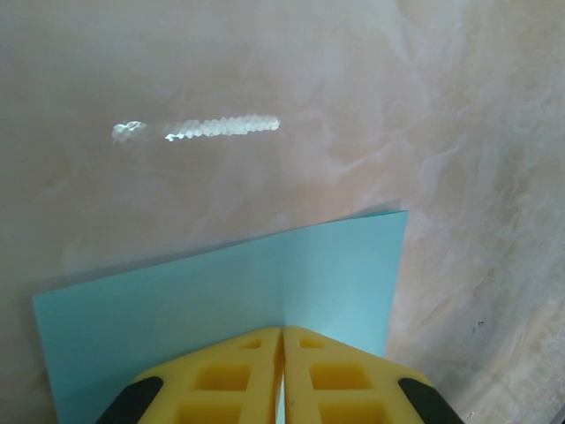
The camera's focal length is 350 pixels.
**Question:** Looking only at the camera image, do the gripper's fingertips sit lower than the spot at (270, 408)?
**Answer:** no

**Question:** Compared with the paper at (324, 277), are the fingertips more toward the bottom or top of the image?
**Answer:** bottom

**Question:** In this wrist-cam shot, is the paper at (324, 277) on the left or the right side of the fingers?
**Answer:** right

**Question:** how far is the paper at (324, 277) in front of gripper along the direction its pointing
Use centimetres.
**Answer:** 1.0 cm

